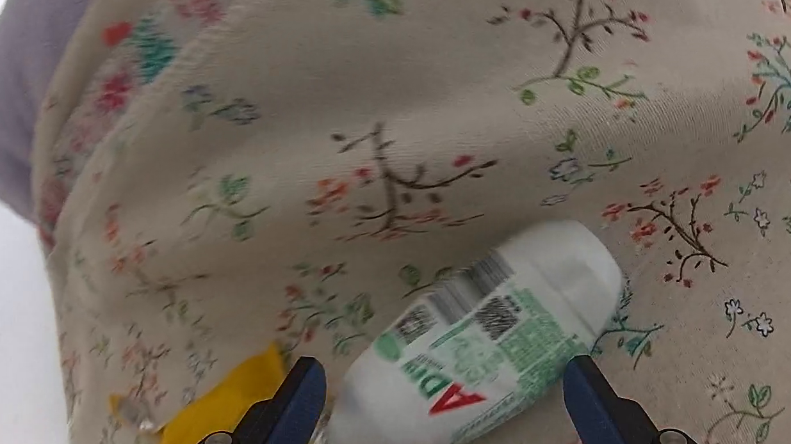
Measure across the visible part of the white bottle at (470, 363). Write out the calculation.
Real size ≈ 5.1 cm
Edges: (425, 293), (507, 420)
Size in the image = √((507 - 425)² + (420 - 293)²) = 151 px
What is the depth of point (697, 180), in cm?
12.6
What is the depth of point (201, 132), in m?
0.10
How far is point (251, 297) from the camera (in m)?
0.15
